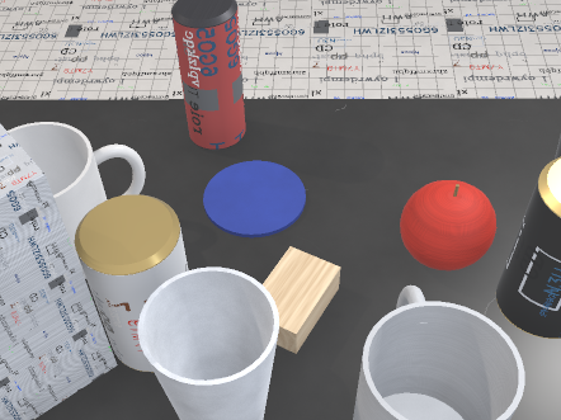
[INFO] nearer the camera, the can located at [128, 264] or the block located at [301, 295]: the can
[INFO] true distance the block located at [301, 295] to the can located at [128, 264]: 14.8 centimetres
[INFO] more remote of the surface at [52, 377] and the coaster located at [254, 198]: the coaster located at [254, 198]
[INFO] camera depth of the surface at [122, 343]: 46.7 centimetres
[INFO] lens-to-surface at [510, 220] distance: 58.9 centimetres
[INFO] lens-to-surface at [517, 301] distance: 50.0 centimetres
